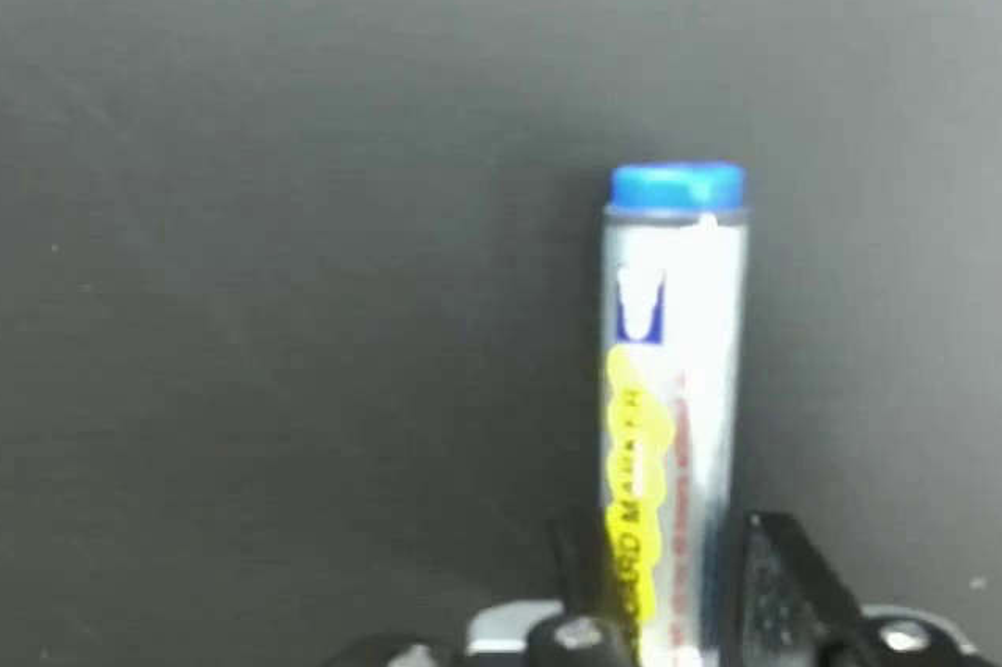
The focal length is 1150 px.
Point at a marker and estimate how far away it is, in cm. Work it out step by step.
Position in the image: (672, 363)
Edges: (600, 457), (731, 461)
Size in the image = √((731 - 600)² + (461 - 457)²) = 131 px
Actual size ≈ 1.8 cm
Depth = focal length · actual size / size in the image = 1150 · 1.8 / 131 = 15.8 cm
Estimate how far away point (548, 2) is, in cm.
16.1
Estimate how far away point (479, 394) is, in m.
0.179
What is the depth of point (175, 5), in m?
0.164
